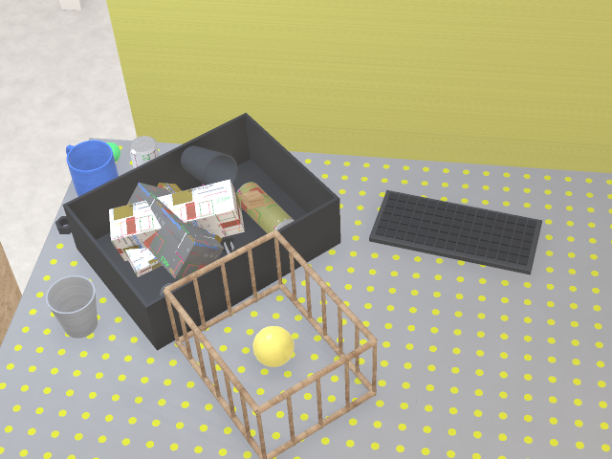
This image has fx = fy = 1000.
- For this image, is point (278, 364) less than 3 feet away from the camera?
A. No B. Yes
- A
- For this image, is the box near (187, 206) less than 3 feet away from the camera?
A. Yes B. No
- B
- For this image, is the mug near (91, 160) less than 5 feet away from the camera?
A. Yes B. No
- B
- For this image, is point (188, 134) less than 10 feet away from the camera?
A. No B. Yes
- B
